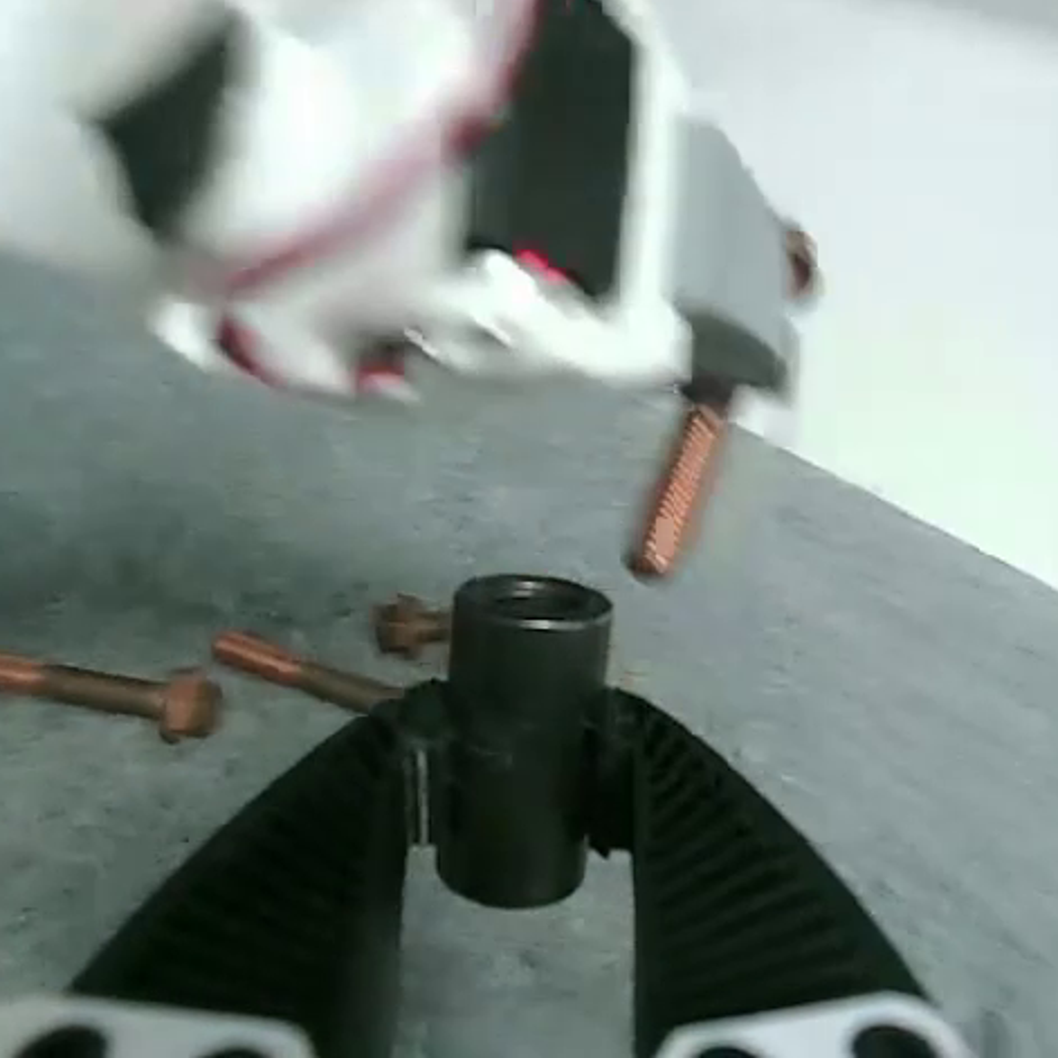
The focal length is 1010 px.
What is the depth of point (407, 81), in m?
0.086
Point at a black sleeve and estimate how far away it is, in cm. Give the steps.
Location: (531, 636)
Endpoints: (479, 903), (519, 575)
Size in the image = √((519 − 479)² + (903 − 575)²) = 330 px
Physical size ≈ 3.9 cm
Distance from the camera = focal length × physical size ÷ size in the image = 1010 × 3.9 ÷ 330 = 11.9 cm
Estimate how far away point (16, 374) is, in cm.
41.4
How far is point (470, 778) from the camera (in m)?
0.116
